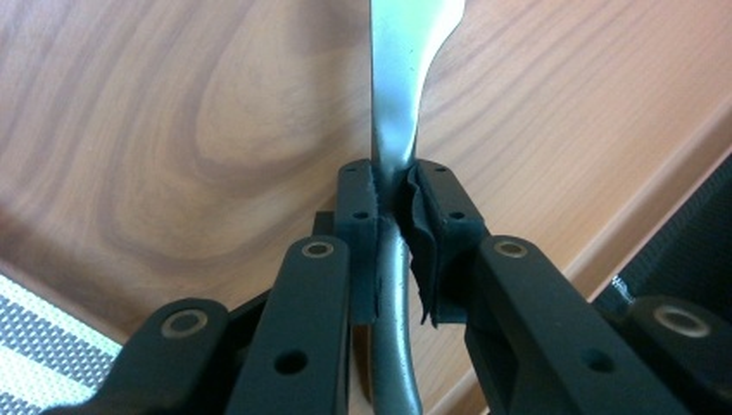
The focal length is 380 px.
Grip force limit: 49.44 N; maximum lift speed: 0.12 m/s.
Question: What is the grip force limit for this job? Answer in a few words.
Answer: 49.44 N

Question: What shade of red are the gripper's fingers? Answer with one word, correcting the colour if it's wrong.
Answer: Black

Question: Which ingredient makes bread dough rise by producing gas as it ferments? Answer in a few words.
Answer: Yeast

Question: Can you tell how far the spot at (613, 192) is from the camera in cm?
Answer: 16.3 cm.

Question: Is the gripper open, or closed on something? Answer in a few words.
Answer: Closed on a metal utensil

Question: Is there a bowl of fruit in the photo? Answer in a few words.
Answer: No, there isn't

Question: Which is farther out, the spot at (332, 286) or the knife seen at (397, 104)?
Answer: The knife seen at (397, 104).

